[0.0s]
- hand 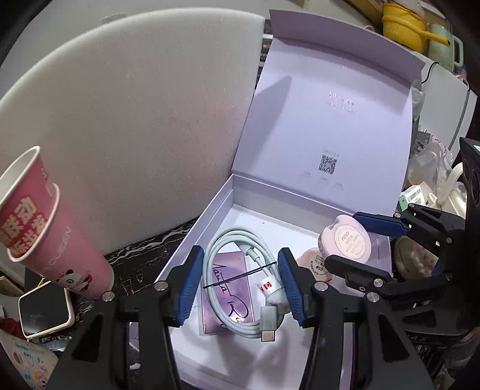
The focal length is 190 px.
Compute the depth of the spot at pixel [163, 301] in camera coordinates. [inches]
Estimated at 2.7in.
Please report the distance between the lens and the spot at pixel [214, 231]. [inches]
9.0in from the camera.
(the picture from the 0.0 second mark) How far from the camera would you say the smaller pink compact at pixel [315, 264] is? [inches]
6.9in from the camera.
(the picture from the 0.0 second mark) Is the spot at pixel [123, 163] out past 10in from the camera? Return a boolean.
false
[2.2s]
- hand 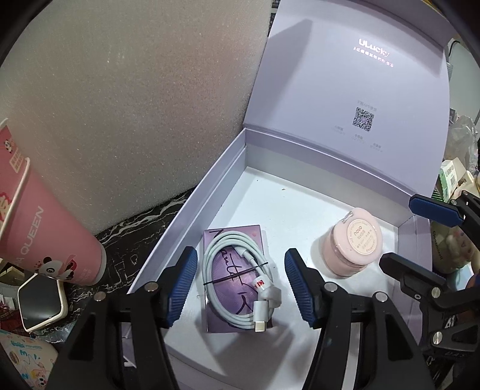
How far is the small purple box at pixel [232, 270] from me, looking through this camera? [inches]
Depth: 5.5in.
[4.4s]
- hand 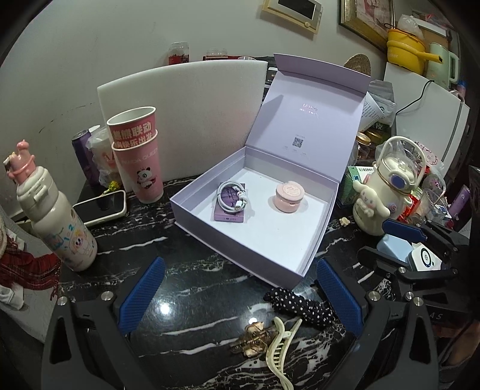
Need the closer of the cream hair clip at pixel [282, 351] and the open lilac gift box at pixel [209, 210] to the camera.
The cream hair clip, I think.
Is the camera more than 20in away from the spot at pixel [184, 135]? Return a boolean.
false
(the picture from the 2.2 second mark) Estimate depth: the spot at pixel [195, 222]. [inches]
5.8in or so.
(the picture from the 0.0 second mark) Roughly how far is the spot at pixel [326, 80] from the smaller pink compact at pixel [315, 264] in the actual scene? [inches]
approx 8.9in
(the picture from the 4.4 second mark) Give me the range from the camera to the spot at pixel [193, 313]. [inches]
It's 8.1in away.
